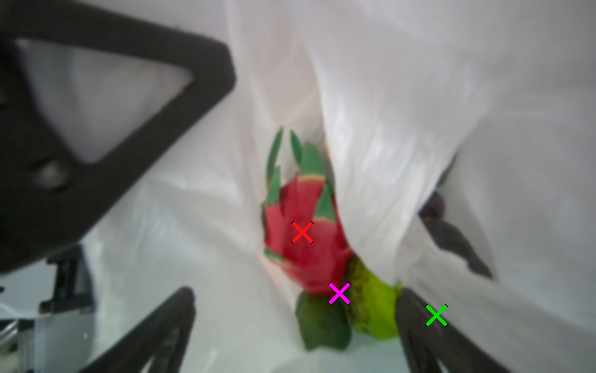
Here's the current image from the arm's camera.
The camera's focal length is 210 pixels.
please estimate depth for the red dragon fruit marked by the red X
About 8 inches.
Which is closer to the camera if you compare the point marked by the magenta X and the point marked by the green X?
The point marked by the green X.
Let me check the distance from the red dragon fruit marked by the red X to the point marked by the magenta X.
About 3 inches.
